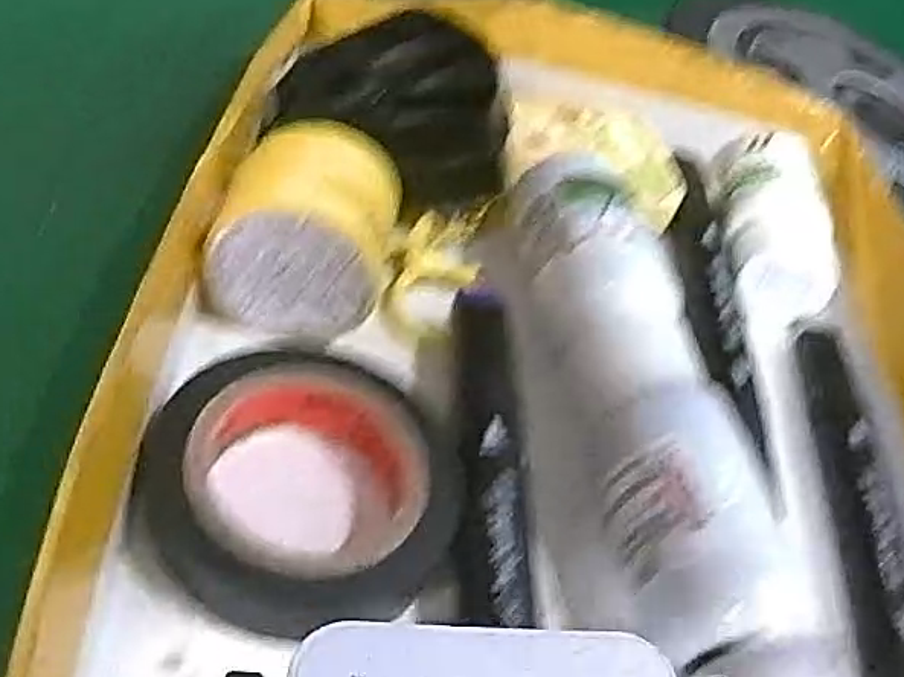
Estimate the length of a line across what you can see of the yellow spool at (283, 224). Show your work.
Physical size ≈ 3.8 cm
Edge pixels: (221, 206), (392, 257)
Apparent size = √((392 - 221)² + (257 - 206)²) = 178 px
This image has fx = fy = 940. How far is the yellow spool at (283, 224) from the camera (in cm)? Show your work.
Depth = focal length · physical size / apparent size = 940 · 3.8 / 178 = 20.1 cm
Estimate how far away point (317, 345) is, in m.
0.21
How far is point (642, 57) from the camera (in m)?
0.27
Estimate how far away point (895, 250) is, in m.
0.25
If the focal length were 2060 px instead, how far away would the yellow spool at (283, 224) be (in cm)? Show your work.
Depth = focal length · physical size / apparent size = 2060 · 3.8 / 178 = 44.0 cm
